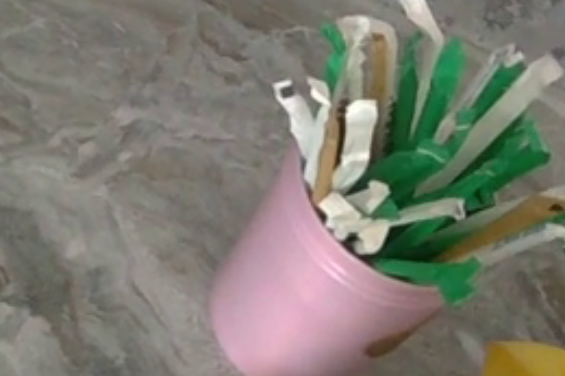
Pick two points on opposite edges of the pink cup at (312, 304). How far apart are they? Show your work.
Actual size ≈ 9.2 cm
Opposite edges: (242, 236), (370, 362)
Apparent size = √((370 - 242)² + (362 - 236)²) = 180 px
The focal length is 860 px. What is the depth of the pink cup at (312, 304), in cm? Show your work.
Depth = focal length · actual size / apparent size = 860 · 9.2 / 180 = 44.0 cm
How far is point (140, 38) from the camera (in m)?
0.634
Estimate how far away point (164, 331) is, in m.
0.498
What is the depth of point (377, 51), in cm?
39.7
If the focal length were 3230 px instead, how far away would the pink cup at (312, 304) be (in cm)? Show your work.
Depth = focal length · actual size / apparent size = 3230 · 9.2 / 180 = 165.1 cm
